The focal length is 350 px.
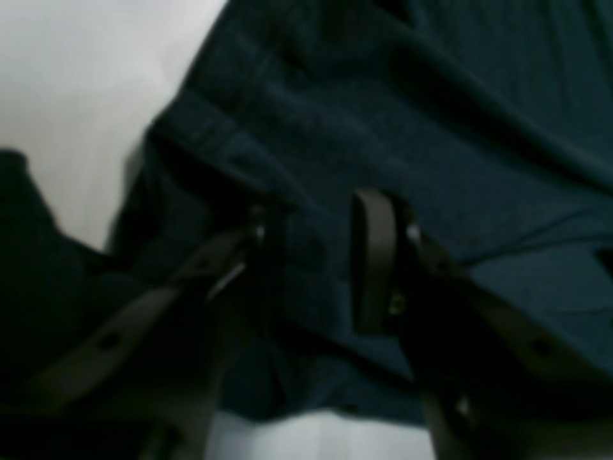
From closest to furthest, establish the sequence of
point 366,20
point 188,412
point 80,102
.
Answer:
point 188,412
point 80,102
point 366,20

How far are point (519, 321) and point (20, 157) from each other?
0.445 feet

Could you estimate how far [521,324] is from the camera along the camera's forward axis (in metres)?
0.062

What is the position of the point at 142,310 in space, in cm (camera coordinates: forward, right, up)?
(6.9, -3.2, -1.6)

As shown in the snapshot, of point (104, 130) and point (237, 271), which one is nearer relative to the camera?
point (237, 271)

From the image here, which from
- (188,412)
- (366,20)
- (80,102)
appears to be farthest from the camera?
(366,20)

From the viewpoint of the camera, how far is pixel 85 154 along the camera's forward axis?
112 mm

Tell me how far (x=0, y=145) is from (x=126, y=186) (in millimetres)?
33

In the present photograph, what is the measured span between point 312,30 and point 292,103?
0.035 metres

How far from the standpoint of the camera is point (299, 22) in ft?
0.456

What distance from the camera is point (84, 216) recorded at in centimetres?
11.2

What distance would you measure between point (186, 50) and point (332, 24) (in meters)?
0.062

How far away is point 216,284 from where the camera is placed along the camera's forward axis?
7.9 centimetres

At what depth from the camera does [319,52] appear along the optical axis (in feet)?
0.468

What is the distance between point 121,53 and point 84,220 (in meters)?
0.054

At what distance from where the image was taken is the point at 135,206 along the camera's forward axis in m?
0.115

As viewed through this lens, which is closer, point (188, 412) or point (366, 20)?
point (188, 412)

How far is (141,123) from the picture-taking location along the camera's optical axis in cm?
11.7

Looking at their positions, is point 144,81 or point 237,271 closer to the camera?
point 237,271

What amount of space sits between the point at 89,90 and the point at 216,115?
3.9 cm

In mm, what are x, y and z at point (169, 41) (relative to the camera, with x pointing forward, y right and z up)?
(119, -46, 63)

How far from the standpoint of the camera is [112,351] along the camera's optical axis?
0.194 feet

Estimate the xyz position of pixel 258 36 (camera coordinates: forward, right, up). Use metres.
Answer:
(0.134, -0.018, 0.074)
